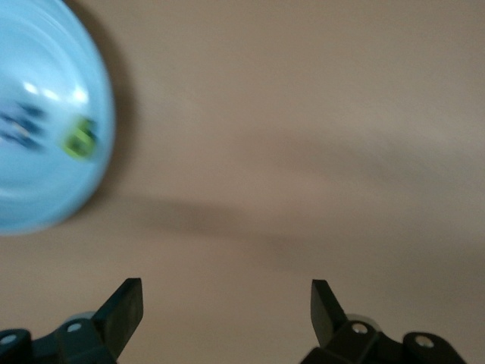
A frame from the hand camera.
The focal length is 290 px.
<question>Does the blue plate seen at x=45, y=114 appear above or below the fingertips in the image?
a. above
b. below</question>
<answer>a.</answer>
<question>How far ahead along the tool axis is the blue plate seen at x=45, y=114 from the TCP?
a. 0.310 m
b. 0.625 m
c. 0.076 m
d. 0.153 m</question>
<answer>c.</answer>
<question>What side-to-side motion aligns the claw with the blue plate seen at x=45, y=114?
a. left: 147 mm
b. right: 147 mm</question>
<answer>a.</answer>
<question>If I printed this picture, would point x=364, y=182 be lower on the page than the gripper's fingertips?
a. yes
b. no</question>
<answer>b.</answer>
